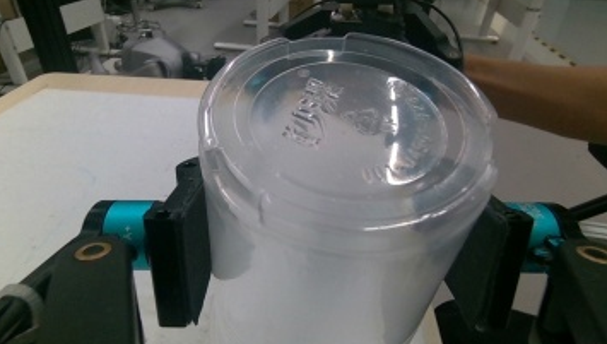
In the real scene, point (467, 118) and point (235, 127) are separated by 5.2 centimeters, point to point.
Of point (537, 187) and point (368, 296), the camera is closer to point (368, 296).
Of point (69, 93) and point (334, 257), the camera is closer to point (334, 257).
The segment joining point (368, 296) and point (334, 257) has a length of 1.5 centimeters.
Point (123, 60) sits 198.2 centimeters from the camera.
